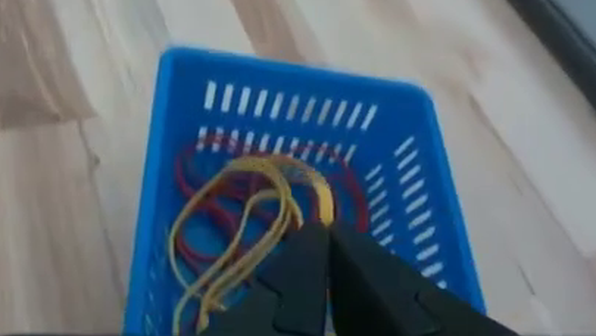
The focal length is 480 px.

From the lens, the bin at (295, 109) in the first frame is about 20.5 cm away.
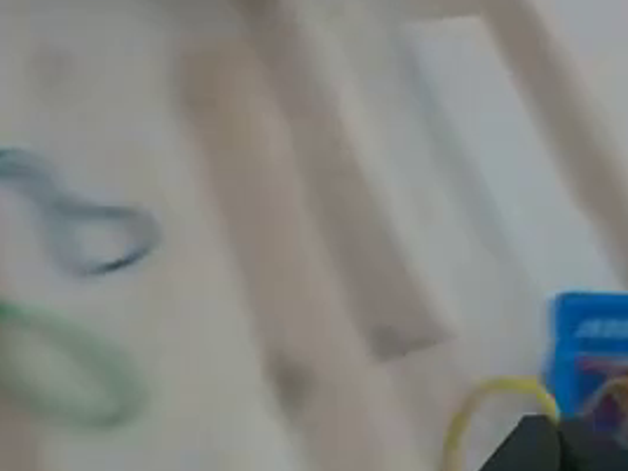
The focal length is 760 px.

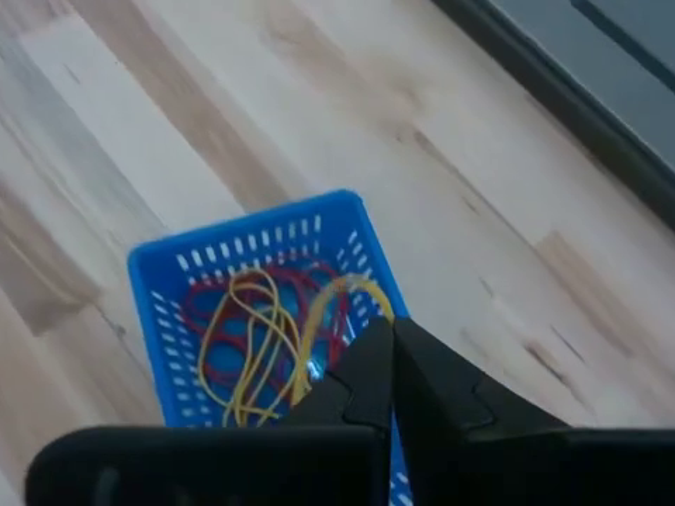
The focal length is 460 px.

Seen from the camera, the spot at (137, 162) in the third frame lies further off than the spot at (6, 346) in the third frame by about 4.5 cm.
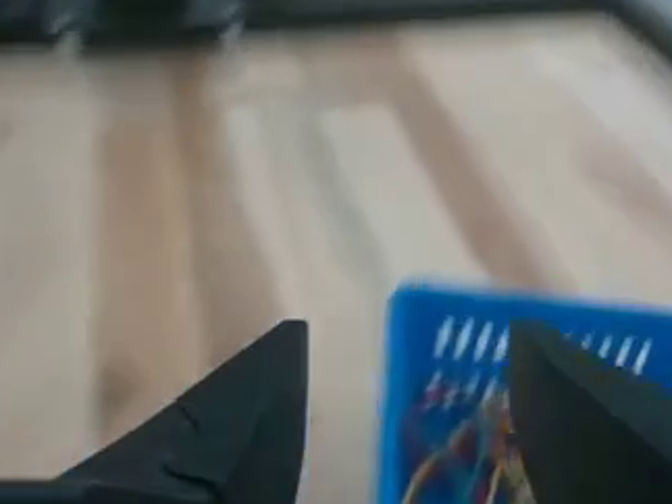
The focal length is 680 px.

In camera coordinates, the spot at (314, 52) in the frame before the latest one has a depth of 33.2 cm.
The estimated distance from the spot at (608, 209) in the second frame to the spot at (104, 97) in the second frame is 25.3 cm.
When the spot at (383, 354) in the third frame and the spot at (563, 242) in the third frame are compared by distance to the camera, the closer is the spot at (383, 354) in the third frame.
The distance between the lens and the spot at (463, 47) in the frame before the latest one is 35.2 cm.
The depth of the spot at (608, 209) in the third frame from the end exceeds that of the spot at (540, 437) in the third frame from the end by 28.6 cm.
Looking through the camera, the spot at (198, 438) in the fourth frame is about 6.8 cm away.
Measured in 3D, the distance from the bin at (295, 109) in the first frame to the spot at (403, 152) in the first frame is 5.2 cm.
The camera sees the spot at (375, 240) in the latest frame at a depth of 33.3 cm.
